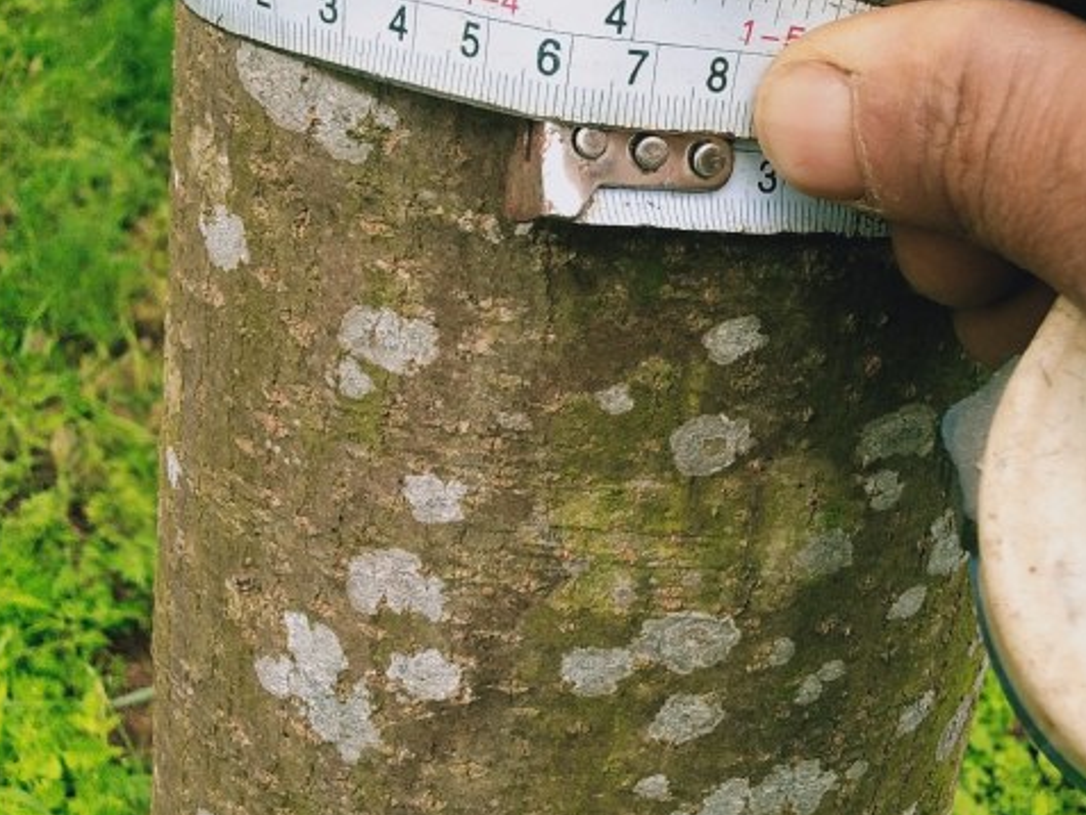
What is the direct line distance between the measuring tape near [515, 35] and the tape measure hook near [609, 165]? (in m) A rough figure will do. Use a full sentence. -> The 3D distance between the measuring tape near [515, 35] and the tape measure hook near [609, 165] comes to 0.02 m.
Roughly how long would you say the tape measure hook near [609, 165] is? (in m) A rough figure will do. Use a full sentence. -> Judging from the image, the tape measure hook near [609, 165] is about 0.03 m long.
